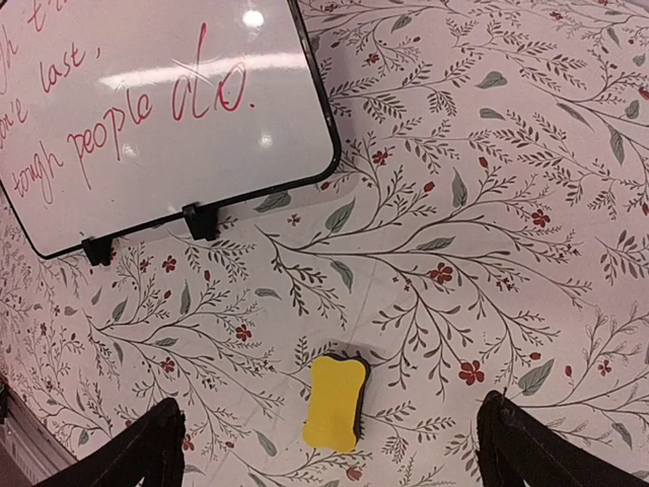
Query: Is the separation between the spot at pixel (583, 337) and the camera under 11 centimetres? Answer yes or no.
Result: No
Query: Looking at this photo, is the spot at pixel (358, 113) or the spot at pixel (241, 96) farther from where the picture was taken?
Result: The spot at pixel (358, 113)
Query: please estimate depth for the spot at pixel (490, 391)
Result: 21.1 centimetres
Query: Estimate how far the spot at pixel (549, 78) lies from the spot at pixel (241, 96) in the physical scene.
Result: 27.3 centimetres
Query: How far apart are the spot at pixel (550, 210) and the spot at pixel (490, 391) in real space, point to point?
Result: 14.2 centimetres
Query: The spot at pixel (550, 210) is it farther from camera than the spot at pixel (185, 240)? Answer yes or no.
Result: No
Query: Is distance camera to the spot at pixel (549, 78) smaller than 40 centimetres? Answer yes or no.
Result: Yes
